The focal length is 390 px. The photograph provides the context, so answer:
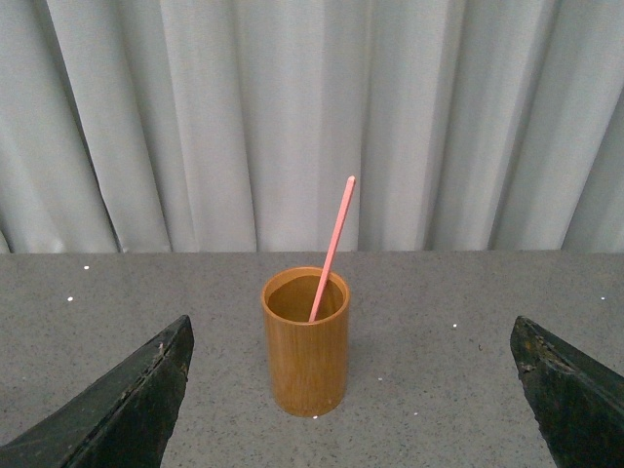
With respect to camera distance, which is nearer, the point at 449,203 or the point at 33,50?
the point at 33,50

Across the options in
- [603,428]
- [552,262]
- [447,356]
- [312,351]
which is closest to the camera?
[603,428]

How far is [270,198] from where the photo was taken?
24.32 inches

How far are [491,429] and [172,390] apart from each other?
0.39m

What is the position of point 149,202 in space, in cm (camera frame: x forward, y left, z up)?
(59.7, 25.1, 5.6)

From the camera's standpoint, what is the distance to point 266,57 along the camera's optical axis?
20.10 inches

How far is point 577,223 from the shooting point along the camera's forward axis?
2.160 feet

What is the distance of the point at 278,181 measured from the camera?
60.1cm

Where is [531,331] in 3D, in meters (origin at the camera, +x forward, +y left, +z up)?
(0.092, -0.052, -0.022)

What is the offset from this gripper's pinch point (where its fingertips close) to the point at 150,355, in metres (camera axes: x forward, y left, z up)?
(-0.019, 0.042, -0.002)

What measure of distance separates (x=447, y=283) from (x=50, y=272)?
606 mm

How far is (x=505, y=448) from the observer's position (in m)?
0.36

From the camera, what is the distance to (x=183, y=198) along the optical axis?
1.997ft

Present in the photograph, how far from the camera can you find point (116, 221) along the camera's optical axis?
1.987 ft

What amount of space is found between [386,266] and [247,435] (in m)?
0.33

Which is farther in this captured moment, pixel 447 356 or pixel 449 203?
pixel 449 203

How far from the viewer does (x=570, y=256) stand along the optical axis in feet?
2.07

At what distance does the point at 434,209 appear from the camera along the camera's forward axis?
0.67 m

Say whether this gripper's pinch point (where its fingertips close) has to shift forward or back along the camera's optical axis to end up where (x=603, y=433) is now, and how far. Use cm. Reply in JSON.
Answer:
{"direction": "back", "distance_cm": 2.9}

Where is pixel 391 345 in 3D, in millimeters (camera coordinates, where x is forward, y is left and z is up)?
(467, -95, -129)

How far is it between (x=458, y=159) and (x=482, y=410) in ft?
1.25

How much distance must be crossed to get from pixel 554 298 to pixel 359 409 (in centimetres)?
34.1

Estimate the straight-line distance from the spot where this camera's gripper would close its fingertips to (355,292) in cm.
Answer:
45.9

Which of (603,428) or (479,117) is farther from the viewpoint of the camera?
(479,117)

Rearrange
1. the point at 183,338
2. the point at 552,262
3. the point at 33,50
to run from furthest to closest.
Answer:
the point at 552,262, the point at 33,50, the point at 183,338

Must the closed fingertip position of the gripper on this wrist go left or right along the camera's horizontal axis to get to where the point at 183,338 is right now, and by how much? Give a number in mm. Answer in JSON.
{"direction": "left", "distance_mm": 39}

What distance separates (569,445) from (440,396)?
358mm
